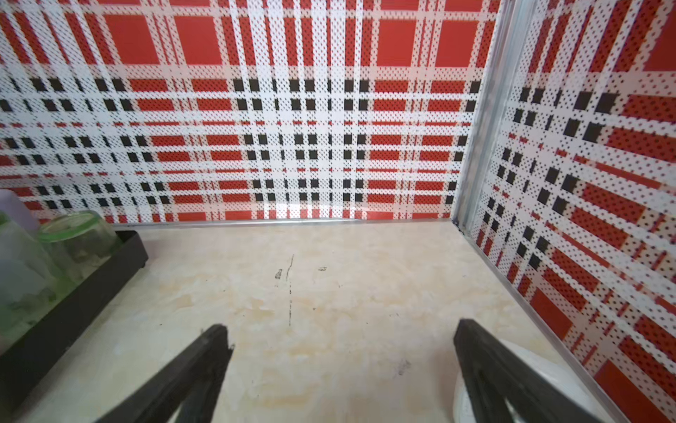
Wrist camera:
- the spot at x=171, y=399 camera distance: 0.066 m
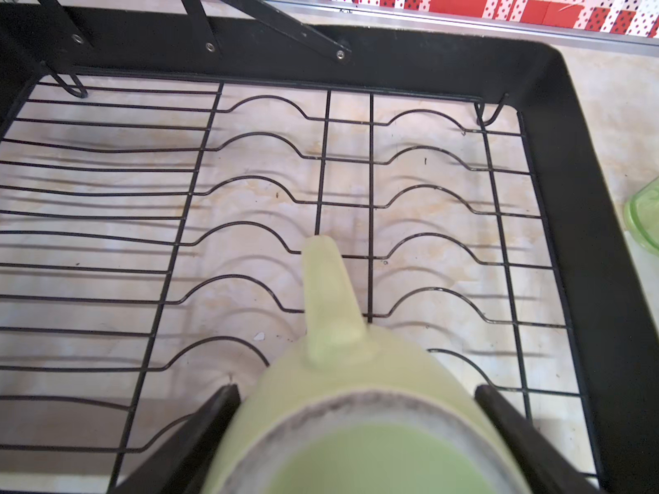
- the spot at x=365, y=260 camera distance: 0.189 m
